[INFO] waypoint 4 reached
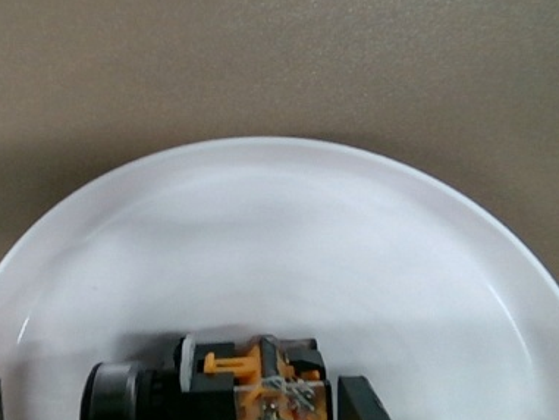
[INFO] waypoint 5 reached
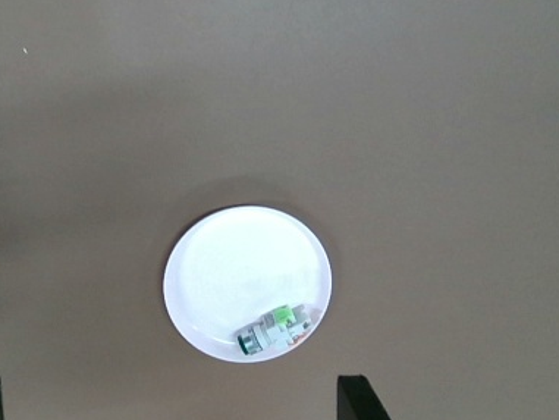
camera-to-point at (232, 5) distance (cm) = 56
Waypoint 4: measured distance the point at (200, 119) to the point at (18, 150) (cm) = 6
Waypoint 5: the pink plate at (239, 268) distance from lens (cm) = 64
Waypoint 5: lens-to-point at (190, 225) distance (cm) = 62
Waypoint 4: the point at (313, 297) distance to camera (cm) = 17
